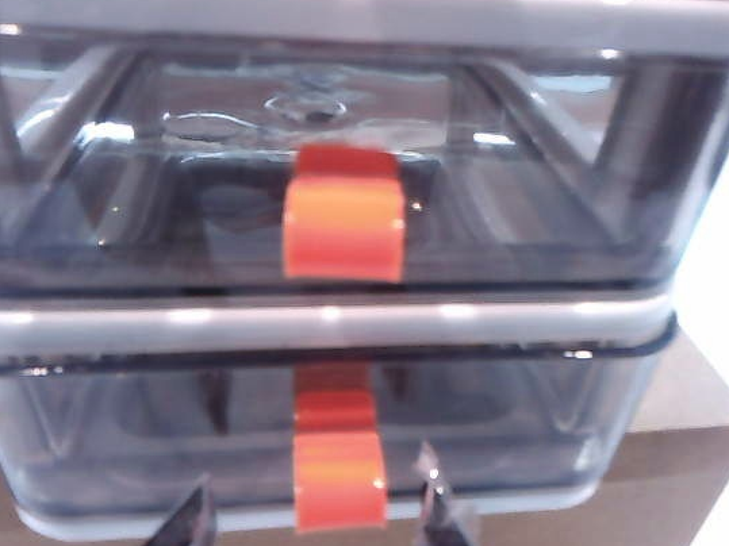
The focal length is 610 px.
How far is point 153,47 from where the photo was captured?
3.52 inches

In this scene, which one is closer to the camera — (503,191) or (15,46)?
(15,46)

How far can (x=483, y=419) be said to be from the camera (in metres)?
0.14

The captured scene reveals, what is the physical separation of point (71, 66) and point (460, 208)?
67mm

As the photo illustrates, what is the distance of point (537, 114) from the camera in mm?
106

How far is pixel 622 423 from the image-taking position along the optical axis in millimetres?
140

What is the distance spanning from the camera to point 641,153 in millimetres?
107

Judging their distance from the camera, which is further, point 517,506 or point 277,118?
point 517,506

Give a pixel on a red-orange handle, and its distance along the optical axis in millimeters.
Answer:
[337, 479], 113 millimeters

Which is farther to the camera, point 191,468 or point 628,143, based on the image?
point 191,468

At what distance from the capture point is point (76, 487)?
0.432 feet

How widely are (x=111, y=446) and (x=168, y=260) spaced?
4.6 centimetres

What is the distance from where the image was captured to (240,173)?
10.6 centimetres

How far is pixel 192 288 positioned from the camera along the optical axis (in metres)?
0.11

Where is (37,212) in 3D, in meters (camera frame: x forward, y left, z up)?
(0.104, 0.055, 0.010)

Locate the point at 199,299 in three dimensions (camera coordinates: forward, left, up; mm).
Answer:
(111, 30, -5)

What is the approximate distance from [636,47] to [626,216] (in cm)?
3.2

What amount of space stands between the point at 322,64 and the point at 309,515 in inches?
3.10
